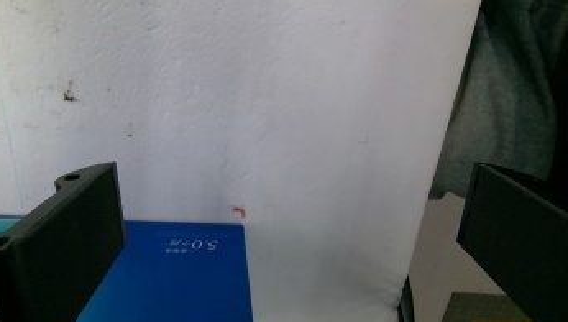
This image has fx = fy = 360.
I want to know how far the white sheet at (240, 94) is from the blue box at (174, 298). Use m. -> 0.128
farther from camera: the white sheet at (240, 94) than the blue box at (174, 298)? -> yep
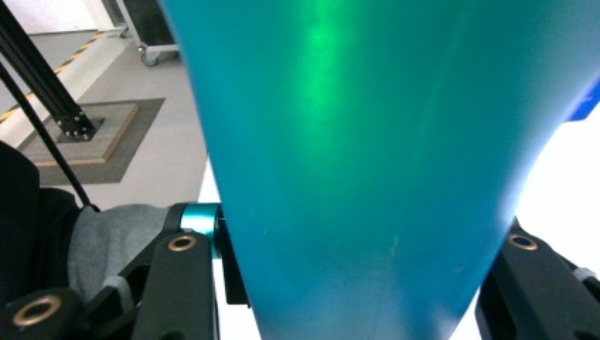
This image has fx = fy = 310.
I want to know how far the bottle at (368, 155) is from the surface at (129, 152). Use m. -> 1.556
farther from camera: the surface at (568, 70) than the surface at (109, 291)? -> nope
